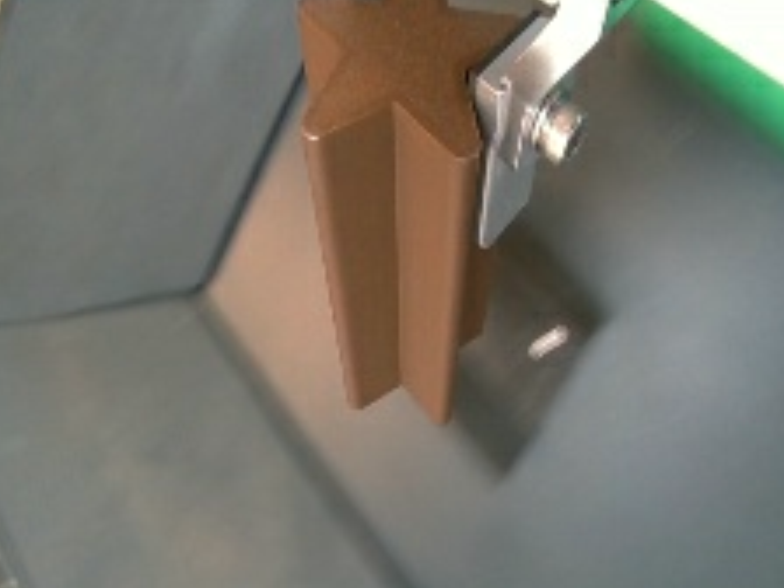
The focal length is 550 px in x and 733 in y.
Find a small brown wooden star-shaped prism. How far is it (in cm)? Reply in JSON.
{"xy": [393, 148], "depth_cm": 12.3}
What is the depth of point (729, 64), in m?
0.301
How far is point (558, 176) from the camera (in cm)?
38.1
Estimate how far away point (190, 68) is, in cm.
44.5
